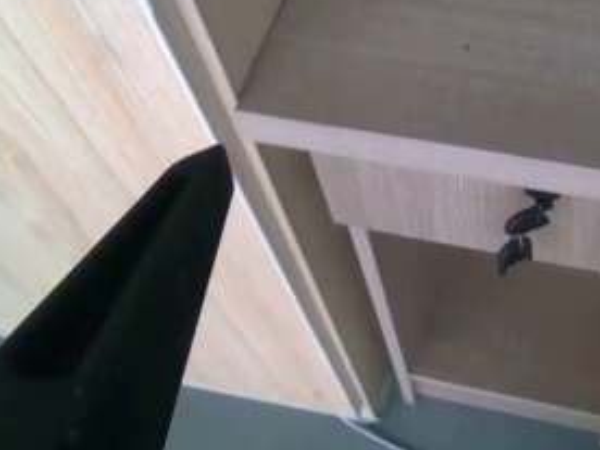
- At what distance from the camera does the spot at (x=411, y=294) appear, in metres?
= 0.805
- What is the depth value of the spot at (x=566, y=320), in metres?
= 0.900
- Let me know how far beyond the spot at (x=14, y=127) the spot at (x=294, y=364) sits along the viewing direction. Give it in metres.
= 0.315
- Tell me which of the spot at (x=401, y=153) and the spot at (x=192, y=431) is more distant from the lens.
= spot at (x=192, y=431)
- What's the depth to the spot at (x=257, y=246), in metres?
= 0.529
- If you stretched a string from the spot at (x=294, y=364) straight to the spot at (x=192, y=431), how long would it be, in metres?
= 0.343
